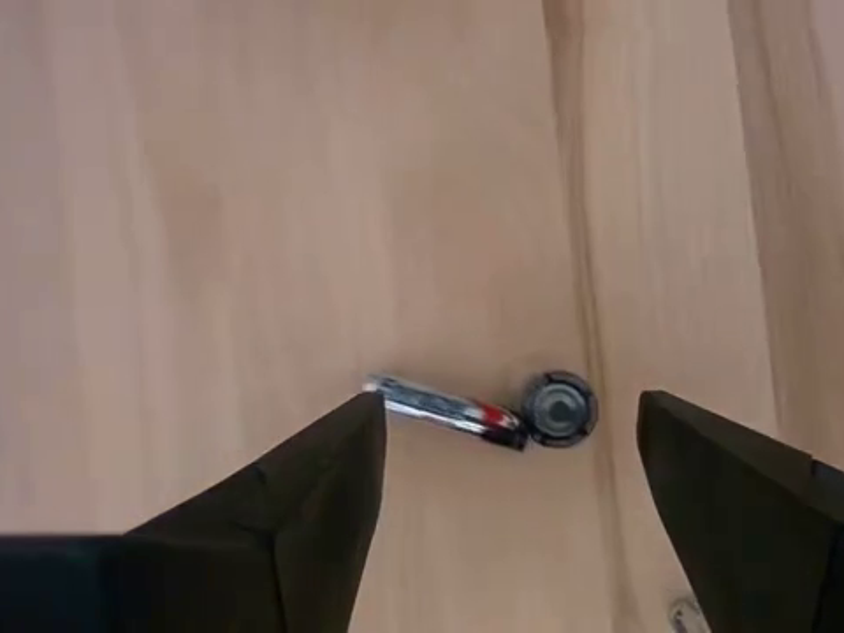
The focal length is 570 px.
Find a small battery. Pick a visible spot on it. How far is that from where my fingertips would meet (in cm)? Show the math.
Where the fingertips would meet: pixel (518, 422), depth ~ 11.0 cm
Small battery: pixel (486, 421), depth ~ 14.3 cm
Forward = object depth - fingertip depth = 14.3 - 11.0 = 3.3 cm
Right of the fingertips ~ -0.5 cm
Down from the fingertips ~ 0.6 cm
Total distance = sqrt(forward**2 + right**2 + down**2) = sqrt(3.3**2 + (-0.5)**2 + 0.6**2) = 3.4 cm
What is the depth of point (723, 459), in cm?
7.9
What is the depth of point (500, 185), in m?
0.152
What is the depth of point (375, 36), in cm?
15.4
